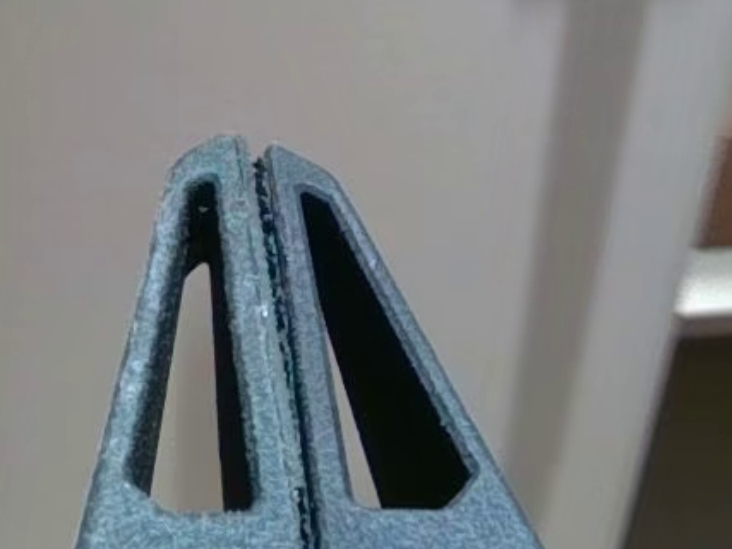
the surface at (74, 361) to the surface at (388, 210) straight line (millimetres) ... 166
depth reading for the surface at (612, 409) (millimetres) ... 631
depth of the surface at (678, 424) (millimetres) ... 1103
